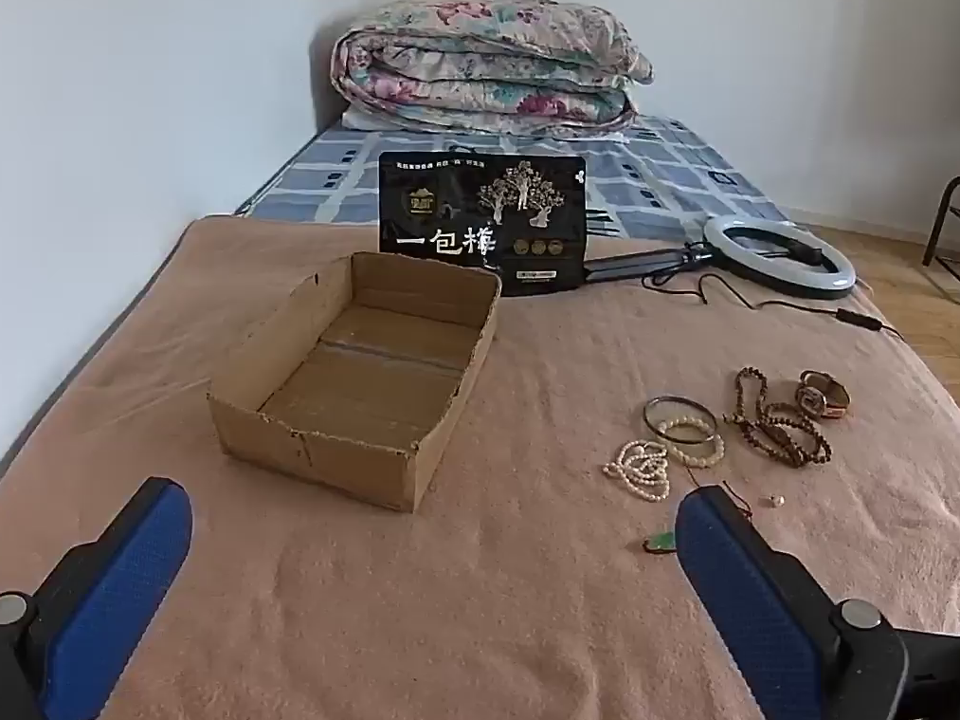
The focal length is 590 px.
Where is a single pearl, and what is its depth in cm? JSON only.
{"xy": [775, 501], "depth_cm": 37.8}
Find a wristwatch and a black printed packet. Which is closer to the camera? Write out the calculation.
Wristwatch: pixel (823, 395), depth: about 45.9 cm
Black printed packet: pixel (483, 218), depth: about 63.0 cm
Depths: 45.9 < 63.0
Closer to the camera: wristwatch
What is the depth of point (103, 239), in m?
0.56
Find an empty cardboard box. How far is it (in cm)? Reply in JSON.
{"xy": [355, 375], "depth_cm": 51.0}
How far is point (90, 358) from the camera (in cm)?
53.5
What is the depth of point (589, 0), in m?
1.51
